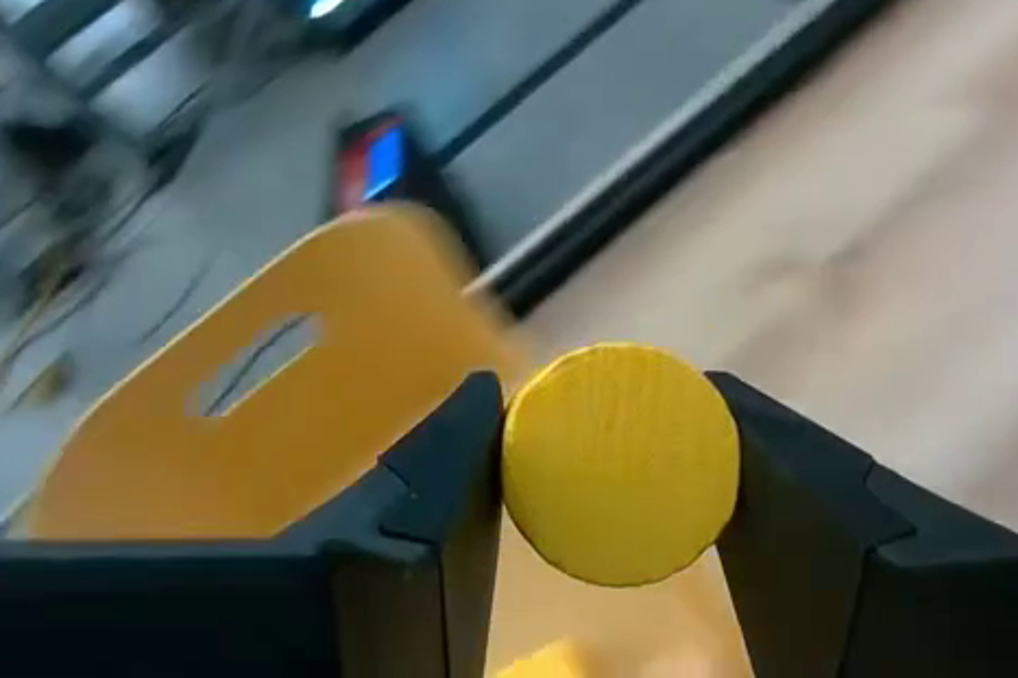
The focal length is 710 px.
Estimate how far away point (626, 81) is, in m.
1.90
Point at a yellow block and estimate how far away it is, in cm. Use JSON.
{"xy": [622, 467], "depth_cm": 8.5}
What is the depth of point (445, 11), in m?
2.52
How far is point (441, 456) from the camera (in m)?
0.08
